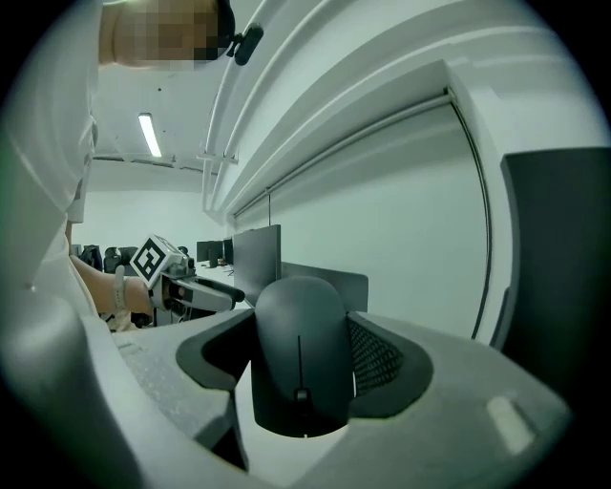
whether point (425, 190) is farther from the viewer than point (238, 297)
(Y/N)

Y

whether the mouse at (299, 319) is farther from the viewer than point (200, 218)
(Y/N)

N

whether point (218, 253) is farther from the viewer than point (410, 286)
(Y/N)

Y

